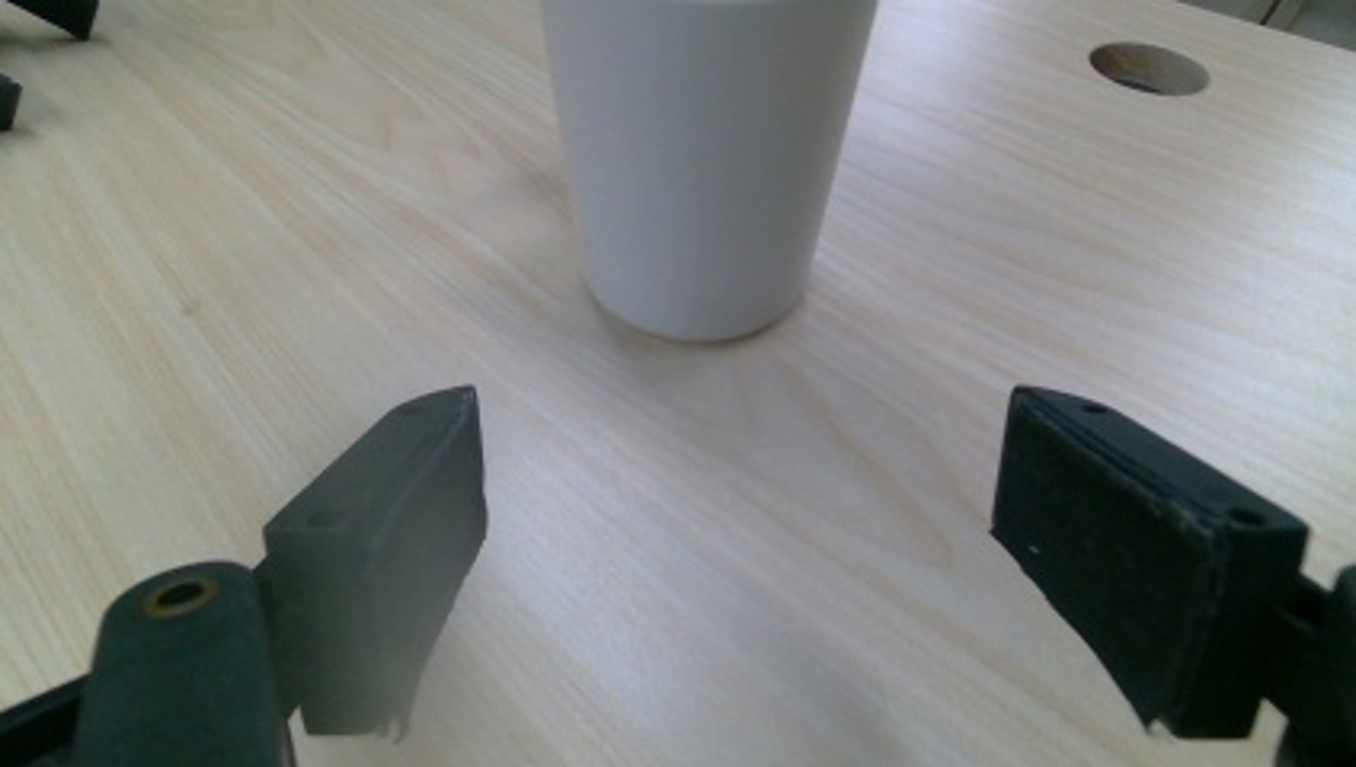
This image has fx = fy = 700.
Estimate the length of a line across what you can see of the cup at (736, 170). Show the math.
Physical span: about 6.6 cm
Opposite edges: (567, 170), (836, 170)
Span in pixels = 836 - 567 = 269 px
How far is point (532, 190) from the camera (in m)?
0.248
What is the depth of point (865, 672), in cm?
14.2
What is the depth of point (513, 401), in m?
0.187
